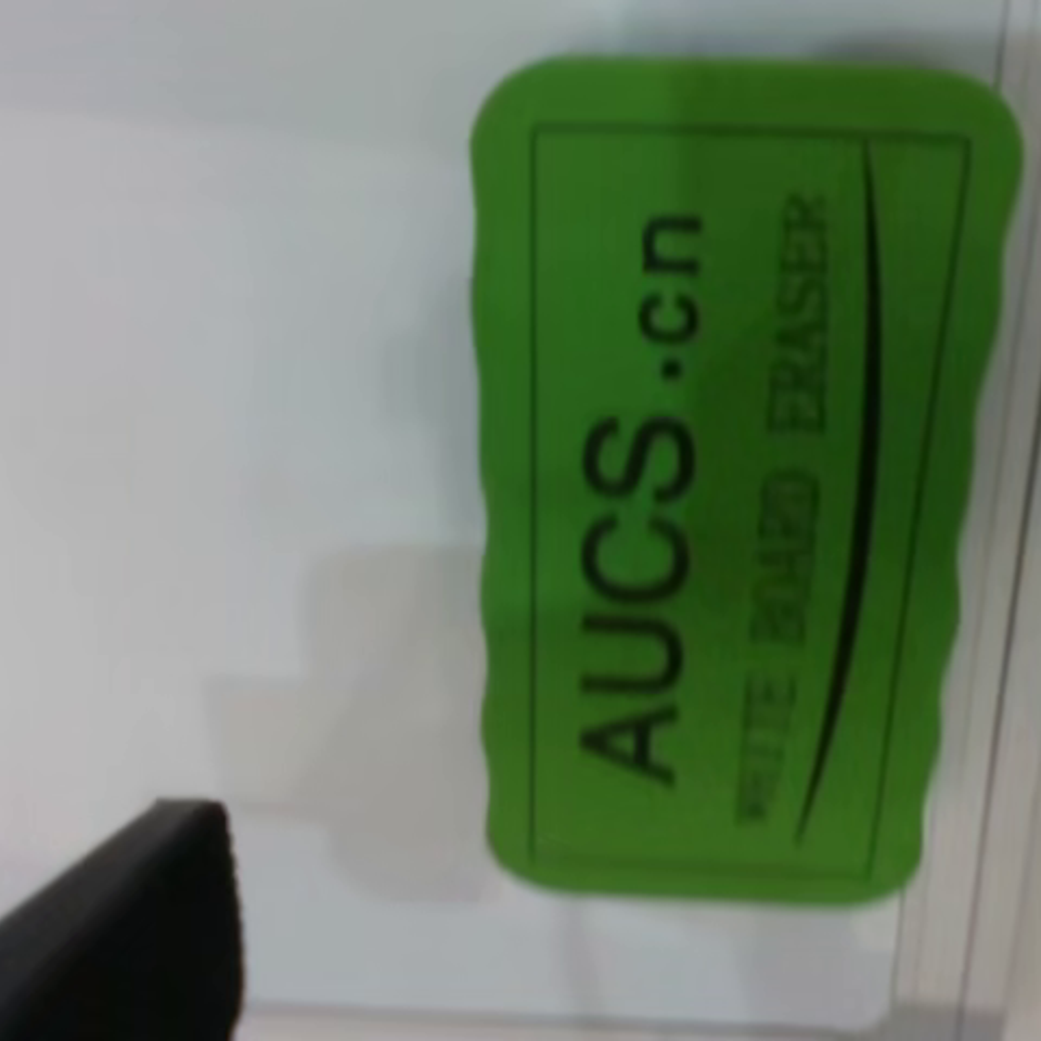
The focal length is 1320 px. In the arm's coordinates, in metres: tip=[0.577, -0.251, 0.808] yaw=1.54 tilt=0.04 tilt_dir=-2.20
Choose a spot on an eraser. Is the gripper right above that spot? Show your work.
Eraser: at (740, 480)
Spot straight below the gripper: (666, 586)
Offset right in the image ≈ 0.009 m
Offset up in the image ≈ 0.014 m
Image right, in the arm's axes = (cos(yaw), sin(yaw)) = (cos(1.54), sin(1.54)) = (0.031, 1.000)
Image up, in the arm's axes = (-sin(yaw), cos(yaw)) = (-1.000, 0.031)
Move = offset right × image right + offset up × image up = 0.009 × (0.031, 1.000) + 0.014 × (-1.000, 0.031) = (-0.014, 0.009) m
New position = tip + move = (0.577, -0.251) + (-0.014, 0.009) = (0.563, -0.242) m
Length of the move = √((-0.014)² + 0.009²) = 0.017 m
Lined up (within 0.02 m)? 0.017 < 0.02, so yes
